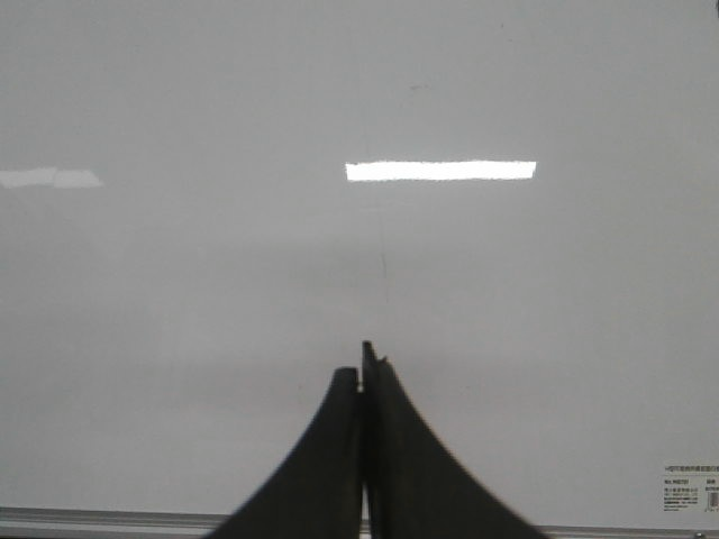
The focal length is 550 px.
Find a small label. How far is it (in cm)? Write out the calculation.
Position in the image: (688, 484)
Edge pixels: (690, 466), (690, 511)
Apparent size = 511 − 466 = 45 px
Real size ≈ 2.5 cm
Distance = focal length × real size ÷ apparent size = 550 × 2.5 ÷ 45 = 30.6 cm
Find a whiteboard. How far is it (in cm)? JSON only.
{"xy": [170, 316], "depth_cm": 32.3}
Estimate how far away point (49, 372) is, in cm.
33.2
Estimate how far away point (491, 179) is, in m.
0.299
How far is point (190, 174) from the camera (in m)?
0.317
